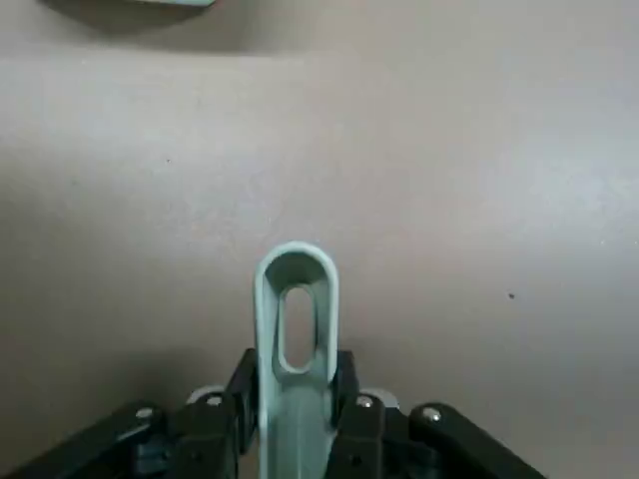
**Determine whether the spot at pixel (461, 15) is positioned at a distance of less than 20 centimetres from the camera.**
no

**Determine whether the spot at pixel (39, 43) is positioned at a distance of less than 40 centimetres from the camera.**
yes

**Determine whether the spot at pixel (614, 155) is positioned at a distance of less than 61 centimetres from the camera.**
yes

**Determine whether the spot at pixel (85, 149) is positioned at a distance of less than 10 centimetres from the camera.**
no

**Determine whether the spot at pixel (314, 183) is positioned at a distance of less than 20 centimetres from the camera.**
no

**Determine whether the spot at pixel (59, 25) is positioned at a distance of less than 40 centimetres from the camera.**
yes

